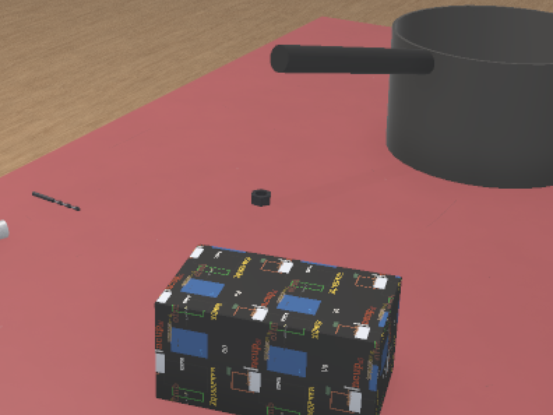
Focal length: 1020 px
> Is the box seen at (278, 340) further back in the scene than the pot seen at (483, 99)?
no
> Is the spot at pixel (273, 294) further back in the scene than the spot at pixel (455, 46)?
no
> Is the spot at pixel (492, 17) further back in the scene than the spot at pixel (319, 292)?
yes
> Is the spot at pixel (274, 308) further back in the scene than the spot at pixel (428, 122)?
no
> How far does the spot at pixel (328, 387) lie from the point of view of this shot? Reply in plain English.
The distance between the camera and the spot at pixel (328, 387) comes out to 57.7cm.
